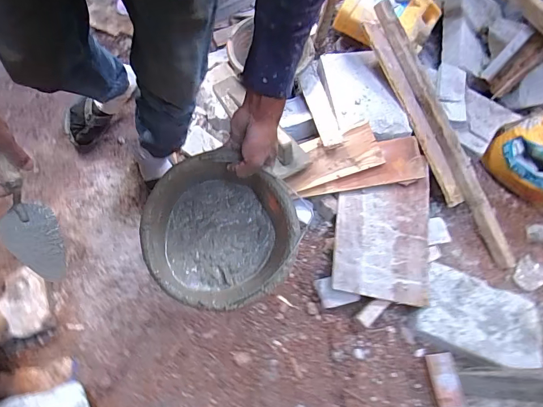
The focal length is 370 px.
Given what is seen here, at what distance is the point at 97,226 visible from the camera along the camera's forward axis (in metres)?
0.953

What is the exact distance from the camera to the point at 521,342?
970 mm

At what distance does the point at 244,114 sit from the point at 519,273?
0.985 m

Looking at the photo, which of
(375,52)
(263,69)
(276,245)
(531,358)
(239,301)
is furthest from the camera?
(375,52)

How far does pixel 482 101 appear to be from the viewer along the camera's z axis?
1.247 m

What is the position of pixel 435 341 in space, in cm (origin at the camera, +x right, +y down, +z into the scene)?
(40.8, 35.3, 98.3)

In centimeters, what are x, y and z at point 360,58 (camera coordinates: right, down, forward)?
(25.5, -43.2, 117.9)

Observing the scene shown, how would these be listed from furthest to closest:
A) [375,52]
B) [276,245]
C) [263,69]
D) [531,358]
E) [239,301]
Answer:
[375,52]
[531,358]
[276,245]
[239,301]
[263,69]

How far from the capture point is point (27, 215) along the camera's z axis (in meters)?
0.517

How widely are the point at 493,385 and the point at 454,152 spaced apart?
1.966ft

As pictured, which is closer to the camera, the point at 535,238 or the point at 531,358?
the point at 531,358

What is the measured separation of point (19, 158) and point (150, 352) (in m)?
0.590

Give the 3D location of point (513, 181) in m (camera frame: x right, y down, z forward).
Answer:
(0.694, -0.060, 1.195)

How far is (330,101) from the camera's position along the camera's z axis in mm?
1112

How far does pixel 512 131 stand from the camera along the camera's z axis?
1174 millimetres

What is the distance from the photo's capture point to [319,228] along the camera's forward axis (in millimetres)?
1064

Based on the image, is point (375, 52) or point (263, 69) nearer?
point (263, 69)

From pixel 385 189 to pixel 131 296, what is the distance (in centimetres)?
74.8

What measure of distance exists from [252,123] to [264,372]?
0.636m

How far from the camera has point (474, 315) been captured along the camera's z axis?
0.977m

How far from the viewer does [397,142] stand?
108.2cm

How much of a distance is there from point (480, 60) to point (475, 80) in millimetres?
65

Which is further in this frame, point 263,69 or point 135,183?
point 135,183
